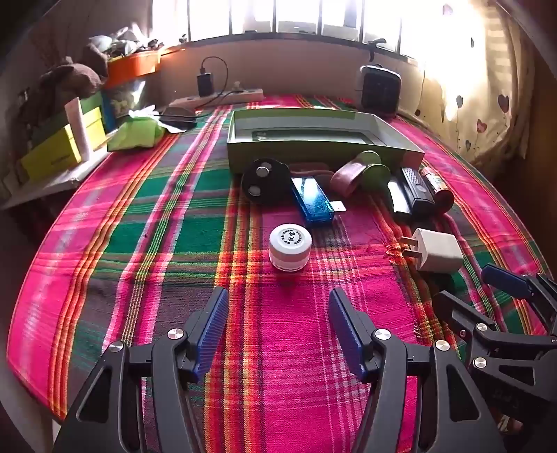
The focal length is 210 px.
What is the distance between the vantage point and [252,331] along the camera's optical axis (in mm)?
109

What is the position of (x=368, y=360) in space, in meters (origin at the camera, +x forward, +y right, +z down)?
(0.064, 0.033, 0.045)

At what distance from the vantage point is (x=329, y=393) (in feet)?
0.279

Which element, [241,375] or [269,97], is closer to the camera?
[241,375]

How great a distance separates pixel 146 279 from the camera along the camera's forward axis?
127 millimetres

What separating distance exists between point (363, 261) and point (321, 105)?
483 mm

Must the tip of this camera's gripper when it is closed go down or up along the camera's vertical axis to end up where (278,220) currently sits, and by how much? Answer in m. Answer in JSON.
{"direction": "up", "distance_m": 0.047}

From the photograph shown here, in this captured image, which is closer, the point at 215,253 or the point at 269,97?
the point at 215,253

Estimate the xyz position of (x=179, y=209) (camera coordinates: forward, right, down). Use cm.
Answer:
(17.7, -8.9, -2.4)

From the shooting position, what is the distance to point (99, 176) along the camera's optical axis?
23.4 cm

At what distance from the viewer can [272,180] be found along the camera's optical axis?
0.179 m

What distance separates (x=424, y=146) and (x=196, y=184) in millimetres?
413

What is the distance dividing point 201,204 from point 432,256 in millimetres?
192

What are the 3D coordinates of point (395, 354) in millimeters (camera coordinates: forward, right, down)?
(60, 42, 42)

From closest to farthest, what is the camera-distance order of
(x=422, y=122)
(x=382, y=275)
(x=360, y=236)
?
1. (x=382, y=275)
2. (x=360, y=236)
3. (x=422, y=122)

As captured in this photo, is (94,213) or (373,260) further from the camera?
(94,213)

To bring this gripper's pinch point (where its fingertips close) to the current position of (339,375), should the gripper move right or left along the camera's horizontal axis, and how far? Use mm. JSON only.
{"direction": "right", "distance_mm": 32}

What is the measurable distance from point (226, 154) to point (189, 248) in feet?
0.490

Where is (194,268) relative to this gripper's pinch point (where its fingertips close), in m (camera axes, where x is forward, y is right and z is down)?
(0.006, -0.056, -0.013)

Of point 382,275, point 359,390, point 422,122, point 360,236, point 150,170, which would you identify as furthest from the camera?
point 422,122

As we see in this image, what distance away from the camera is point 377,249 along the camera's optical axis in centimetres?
14.9

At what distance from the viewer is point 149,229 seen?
0.162 meters

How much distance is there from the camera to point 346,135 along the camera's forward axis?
302mm

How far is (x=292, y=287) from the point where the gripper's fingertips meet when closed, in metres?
0.010

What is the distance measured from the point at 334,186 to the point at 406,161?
4.79 inches

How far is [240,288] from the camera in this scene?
128 mm

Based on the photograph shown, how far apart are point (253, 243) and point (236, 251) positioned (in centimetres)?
1.3
